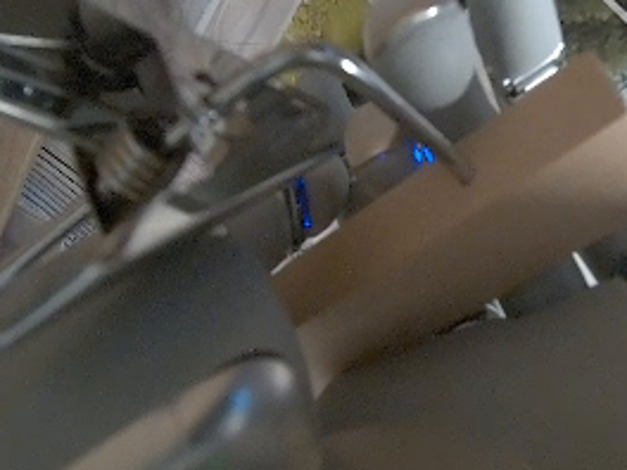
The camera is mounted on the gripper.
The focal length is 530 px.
Pixel <590, 36> — depth? No need to be exact. Tell me briefly.
Approximately 315 millimeters.
Okay, pixel <27, 136> versus pixel <34, 172>: which one's closer to the camera? Tell me briefly.
It looks like pixel <27, 136> is nearer.
Give me the depth of pixel <364, 8>. No need to be exact. Tell me briefly.
Its depth is about 410 millimeters.
What's the z-distance of pixel <36, 205> from the camera? No need to be exact. Tell me briefly.
Estimated at 722 millimeters.
